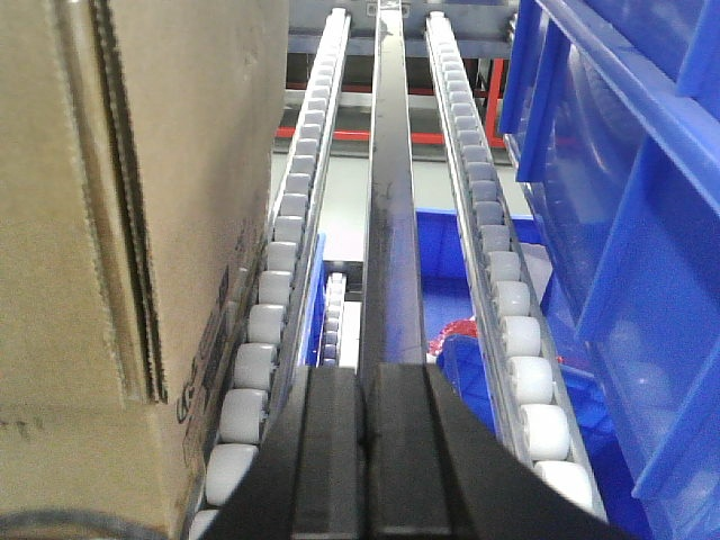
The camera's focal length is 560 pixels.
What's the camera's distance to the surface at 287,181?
0.520 m
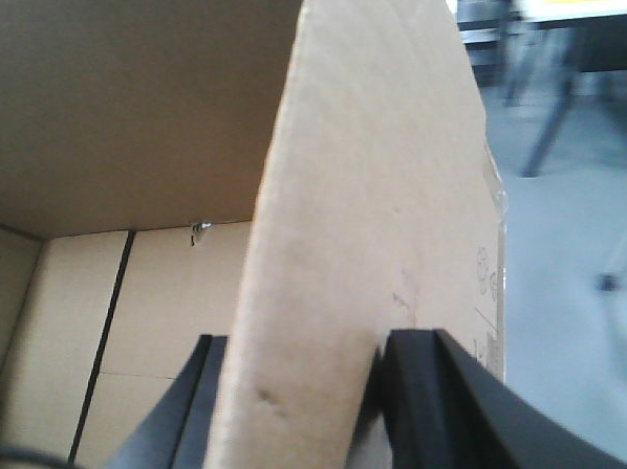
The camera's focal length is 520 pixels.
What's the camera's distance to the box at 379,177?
0.118 m
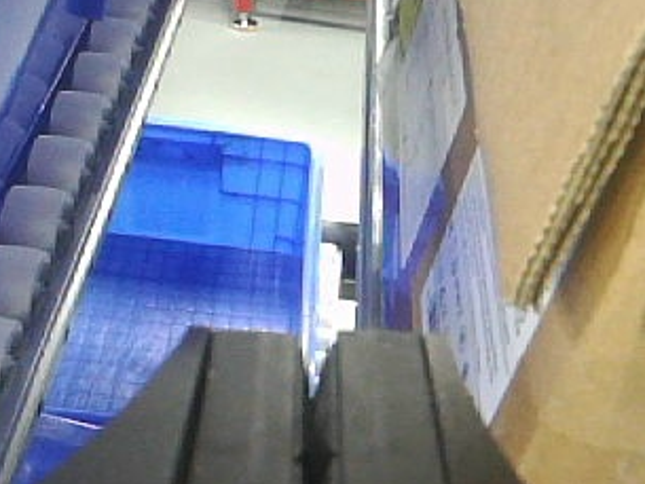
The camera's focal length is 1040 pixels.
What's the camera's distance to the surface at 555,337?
0.184 m
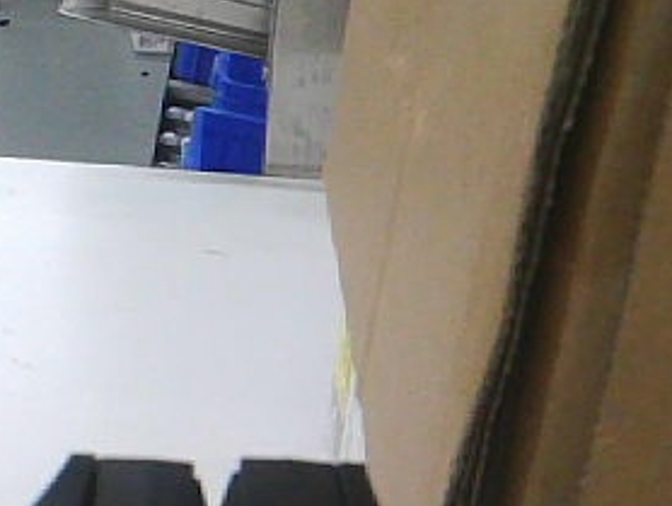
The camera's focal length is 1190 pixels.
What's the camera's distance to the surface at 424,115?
0.239 m
